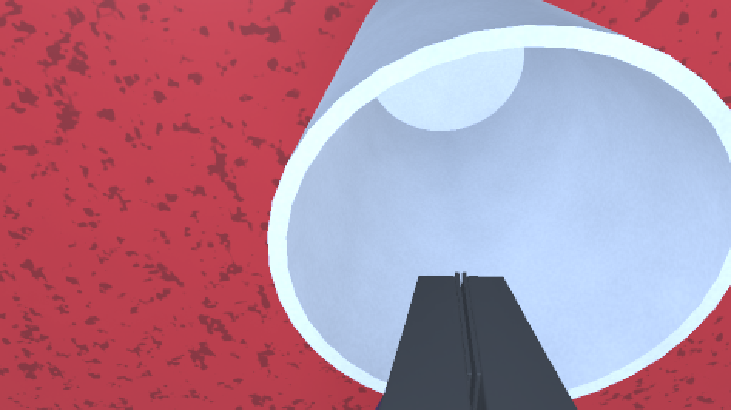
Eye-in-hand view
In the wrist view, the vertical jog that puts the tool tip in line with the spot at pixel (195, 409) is 6.1in down.
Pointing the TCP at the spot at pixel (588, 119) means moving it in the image up.
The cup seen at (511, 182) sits 2.2in from the gripper's fingertips.
